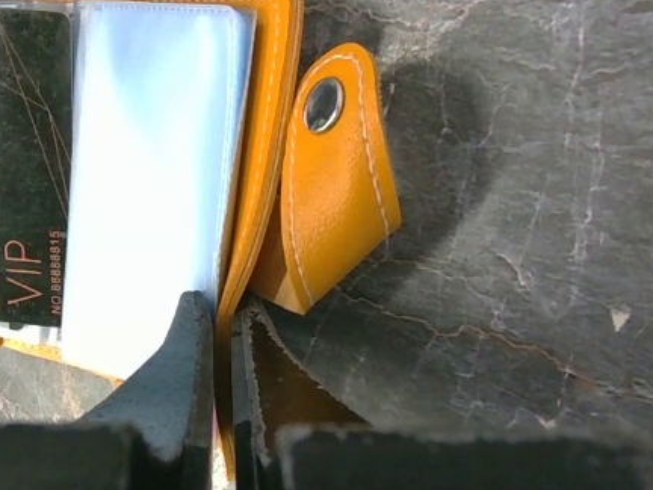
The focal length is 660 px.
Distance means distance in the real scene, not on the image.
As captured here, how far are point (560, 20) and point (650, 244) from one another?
4.0cm

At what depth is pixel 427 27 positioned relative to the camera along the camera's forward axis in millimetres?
125

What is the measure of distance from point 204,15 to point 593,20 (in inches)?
2.73

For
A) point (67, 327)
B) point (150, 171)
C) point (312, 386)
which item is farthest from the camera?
point (67, 327)

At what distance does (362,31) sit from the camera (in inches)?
5.15

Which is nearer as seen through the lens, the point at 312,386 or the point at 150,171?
the point at 312,386

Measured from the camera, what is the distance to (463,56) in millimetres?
123

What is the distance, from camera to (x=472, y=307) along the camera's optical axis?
5.13 inches

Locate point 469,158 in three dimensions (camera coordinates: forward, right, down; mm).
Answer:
(126, 26, -16)

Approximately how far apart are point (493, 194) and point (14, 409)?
0.542 ft

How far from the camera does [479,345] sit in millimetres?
131

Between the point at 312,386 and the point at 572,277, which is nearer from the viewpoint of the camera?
the point at 312,386

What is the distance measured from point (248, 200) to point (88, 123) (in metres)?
0.049

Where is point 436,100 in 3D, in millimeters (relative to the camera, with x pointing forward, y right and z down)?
(127, 20, -27)

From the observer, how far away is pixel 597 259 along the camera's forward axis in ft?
0.391

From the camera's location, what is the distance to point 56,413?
19.2cm

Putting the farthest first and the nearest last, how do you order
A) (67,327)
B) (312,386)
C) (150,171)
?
(67,327) > (150,171) > (312,386)

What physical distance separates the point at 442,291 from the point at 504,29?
0.162 feet

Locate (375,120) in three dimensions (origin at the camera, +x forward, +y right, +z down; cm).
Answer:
(11.6, 0.8, -2.2)

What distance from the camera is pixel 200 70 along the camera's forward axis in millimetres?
129

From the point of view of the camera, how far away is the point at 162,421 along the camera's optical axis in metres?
0.076

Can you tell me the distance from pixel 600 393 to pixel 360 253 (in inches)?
1.90

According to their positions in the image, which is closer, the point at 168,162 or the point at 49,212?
the point at 168,162
